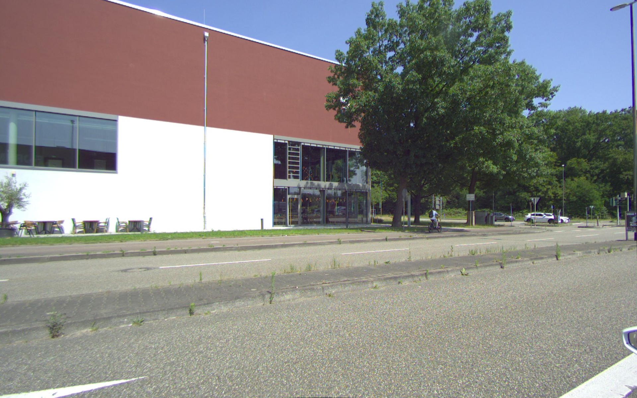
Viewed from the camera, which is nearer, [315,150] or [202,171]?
[202,171]

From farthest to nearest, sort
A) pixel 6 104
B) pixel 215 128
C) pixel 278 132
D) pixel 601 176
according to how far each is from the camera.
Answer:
1. pixel 601 176
2. pixel 278 132
3. pixel 215 128
4. pixel 6 104

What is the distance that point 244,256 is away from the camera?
33.9 ft

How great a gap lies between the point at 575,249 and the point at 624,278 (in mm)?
3450

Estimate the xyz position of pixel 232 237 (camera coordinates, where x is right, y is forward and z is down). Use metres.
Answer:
(-4.04, 14.95, 1.61)

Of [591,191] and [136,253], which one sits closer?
[136,253]

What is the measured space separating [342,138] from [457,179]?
20.4 metres

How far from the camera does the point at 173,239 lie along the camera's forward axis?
13979mm

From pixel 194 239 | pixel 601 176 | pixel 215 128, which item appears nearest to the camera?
pixel 194 239

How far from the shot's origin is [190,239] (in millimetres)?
14228

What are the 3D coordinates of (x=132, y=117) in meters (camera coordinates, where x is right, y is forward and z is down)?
(-12.34, 21.42, -5.28)

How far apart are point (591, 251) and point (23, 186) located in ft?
88.1

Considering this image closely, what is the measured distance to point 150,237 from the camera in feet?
47.3

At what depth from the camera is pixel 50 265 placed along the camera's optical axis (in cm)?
855

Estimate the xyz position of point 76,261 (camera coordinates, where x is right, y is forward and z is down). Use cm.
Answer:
(-708, 946, 167)

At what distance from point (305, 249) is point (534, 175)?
3709cm

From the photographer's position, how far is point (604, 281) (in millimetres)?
6401

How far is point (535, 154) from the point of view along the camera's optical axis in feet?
108

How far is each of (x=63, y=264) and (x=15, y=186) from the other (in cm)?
1435

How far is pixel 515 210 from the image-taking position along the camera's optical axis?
70717 millimetres

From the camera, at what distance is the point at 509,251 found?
9.02 meters

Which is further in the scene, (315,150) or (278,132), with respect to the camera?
(315,150)

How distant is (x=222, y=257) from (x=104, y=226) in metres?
14.8
